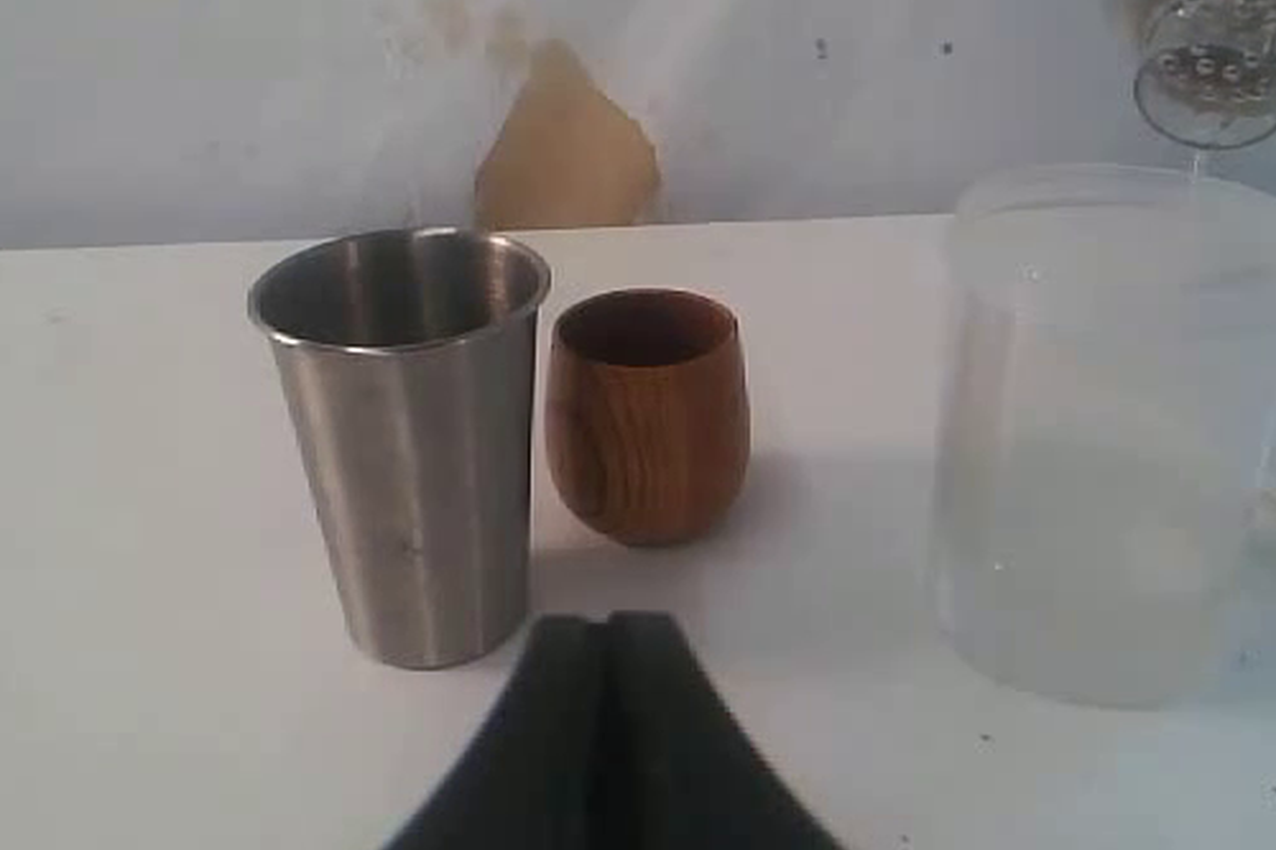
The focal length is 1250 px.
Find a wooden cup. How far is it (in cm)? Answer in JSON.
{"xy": [646, 381], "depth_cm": 42.2}
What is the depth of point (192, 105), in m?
0.72
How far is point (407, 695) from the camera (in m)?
0.40
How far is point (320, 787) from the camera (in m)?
0.36
